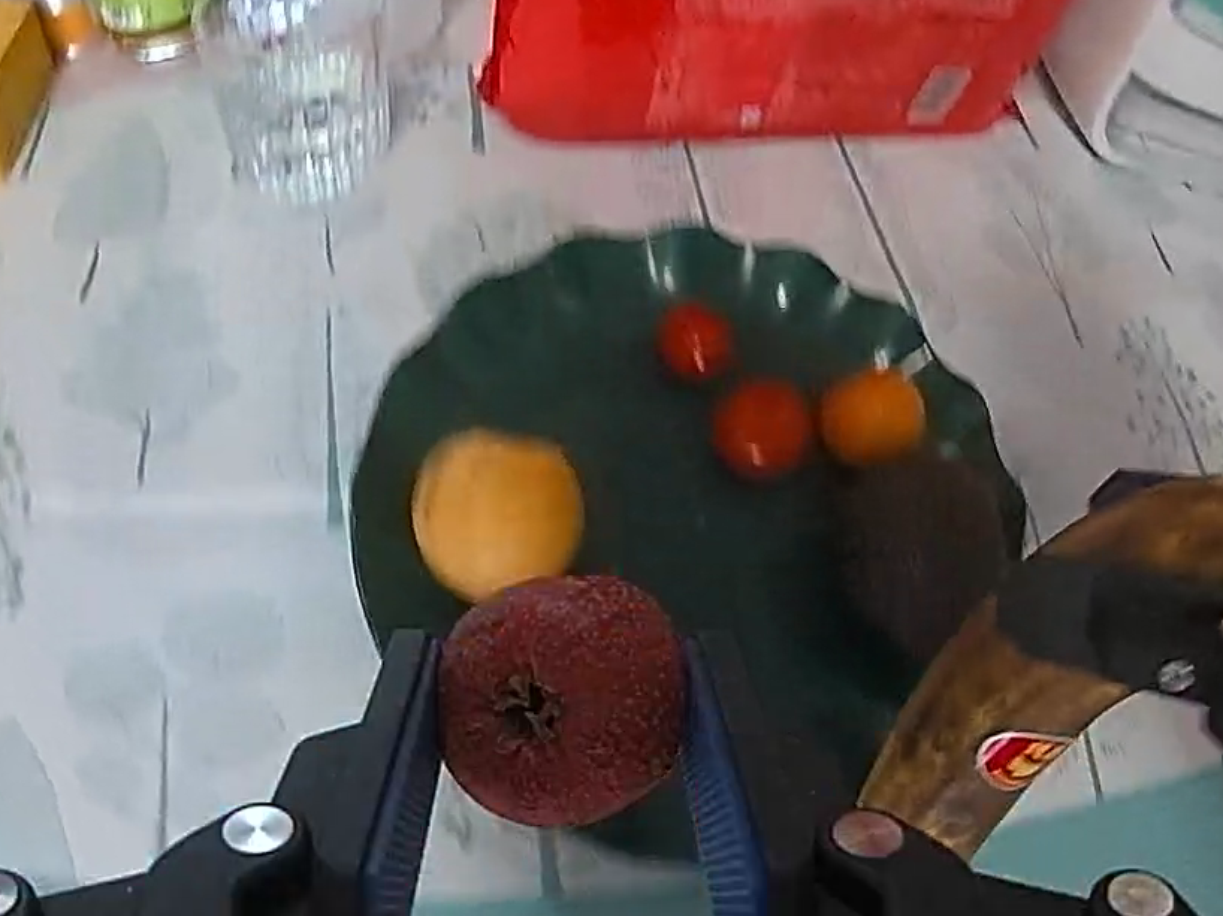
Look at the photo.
With the red fruit at (x=564, y=673) as the reference, the cherry tomato at (x=763, y=423) lies to the right in the picture.
the depth move for the red fruit at (x=564, y=673) to reach the cherry tomato at (x=763, y=423), relative to the camera, is farther
Vertical direction in the photo, the cherry tomato at (x=763, y=423) to the red fruit at (x=564, y=673): down.
